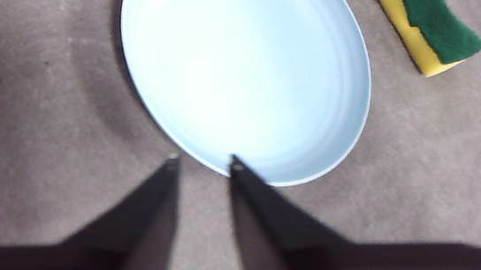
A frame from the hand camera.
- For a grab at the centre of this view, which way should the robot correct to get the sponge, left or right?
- Right.
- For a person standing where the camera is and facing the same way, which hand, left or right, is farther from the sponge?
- Left.
